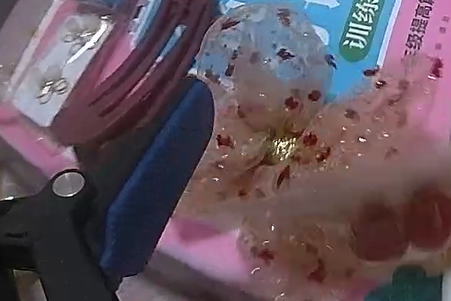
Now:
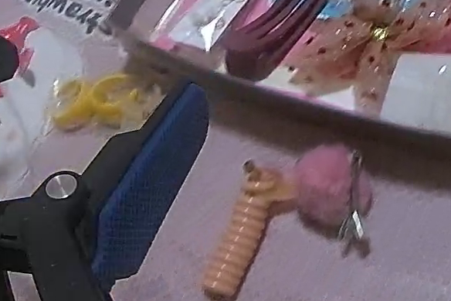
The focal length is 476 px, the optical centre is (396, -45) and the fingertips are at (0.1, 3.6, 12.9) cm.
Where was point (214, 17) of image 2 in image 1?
[57, 74]
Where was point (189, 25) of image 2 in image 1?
[32, 84]
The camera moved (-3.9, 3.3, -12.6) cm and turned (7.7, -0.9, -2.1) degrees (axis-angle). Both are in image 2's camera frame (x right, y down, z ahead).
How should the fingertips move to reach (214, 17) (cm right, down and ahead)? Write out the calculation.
In image 1: (57, 74)
Lens distortion: too large to triangulate
Depth ≈ 29.7 cm
Right of the camera ≈ -12.1 cm
Down from the camera ≈ 4.1 cm
Offset = (right, down, depth) - fingertips = (-12.1, 4.1, 29.7) - (0.1, 3.6, 12.9) = (-12.2, 0.5, 16.8) cm
Between the fingers? no
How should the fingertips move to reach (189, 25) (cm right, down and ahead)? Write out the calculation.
In image 1: (32, 84)
Lens distortion: too large to triangulate
Depth ≈ 29.6 cm
Right of the camera ≈ -13.9 cm
Down from the camera ≈ 4.7 cm
Offset = (right, down, depth) - fingertips = (-13.9, 4.7, 29.6) - (0.1, 3.6, 12.9) = (-14.0, 1.1, 16.7) cm
Between the fingers? no
